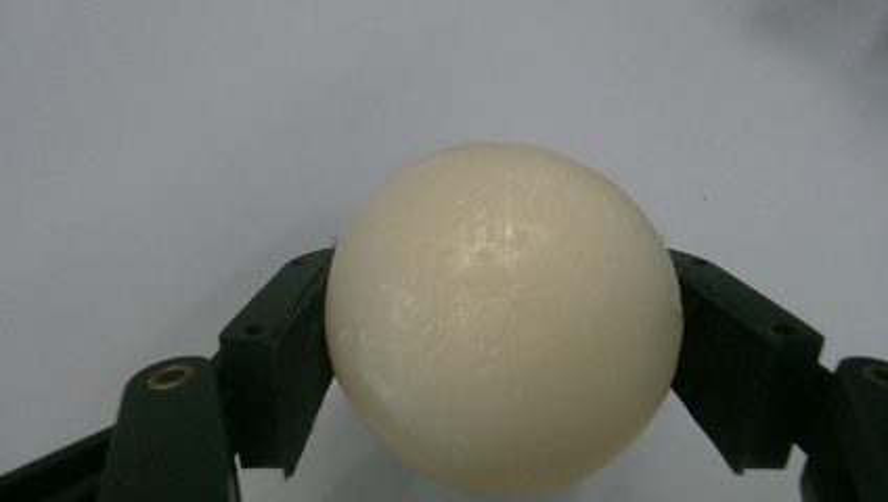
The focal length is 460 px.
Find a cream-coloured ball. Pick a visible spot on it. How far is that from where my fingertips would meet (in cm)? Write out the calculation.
Where the fingertips would meet: at (483, 281), depth ≈ 11.4 cm
Cream-coloured ball: at (503, 304), depth ≈ 6.9 cm
Forward = object depth - fingertip depth = 6.9 - 11.4 = -4.5 cm
Right of the fingertips ≈ -0.1 cm
Down from the fingertips ≈ 0.1 cm
Total distance = √(forward² + right² + down²) = √((-4.5)² + (-0.1)² + 0.1²) = 4.5 cm
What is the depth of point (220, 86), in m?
0.184
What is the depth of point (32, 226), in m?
0.157
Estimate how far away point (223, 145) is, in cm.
17.2
